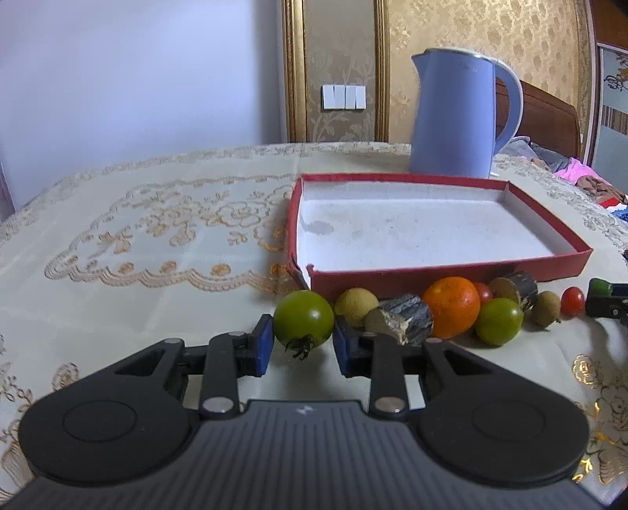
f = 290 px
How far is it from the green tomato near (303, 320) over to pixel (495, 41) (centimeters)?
Approximately 178.8 centimeters.
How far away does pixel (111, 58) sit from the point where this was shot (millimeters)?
Close to 697 millimeters.
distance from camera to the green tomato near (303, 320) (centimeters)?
13.5 centimeters or so.
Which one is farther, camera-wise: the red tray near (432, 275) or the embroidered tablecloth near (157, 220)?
The embroidered tablecloth, it's more distant.
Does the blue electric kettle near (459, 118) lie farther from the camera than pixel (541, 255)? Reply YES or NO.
YES.
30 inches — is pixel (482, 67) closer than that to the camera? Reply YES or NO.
YES.
